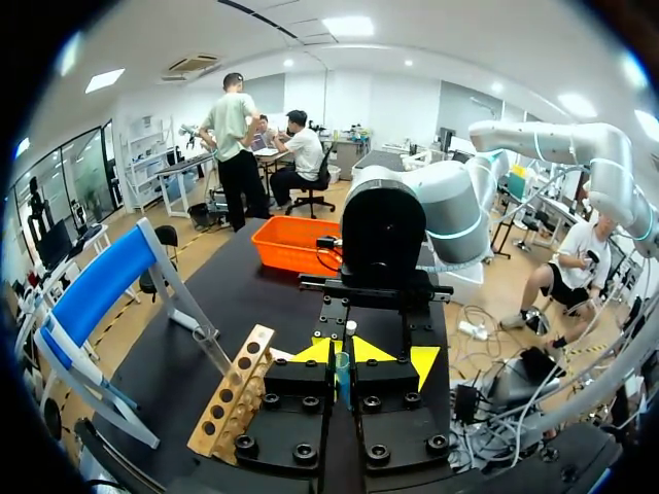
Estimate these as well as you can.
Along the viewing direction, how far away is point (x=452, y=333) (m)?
1.30 metres

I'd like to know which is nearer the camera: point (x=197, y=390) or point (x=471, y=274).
point (x=197, y=390)

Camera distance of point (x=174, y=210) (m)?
2.74 metres

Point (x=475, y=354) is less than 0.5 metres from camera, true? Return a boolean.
false

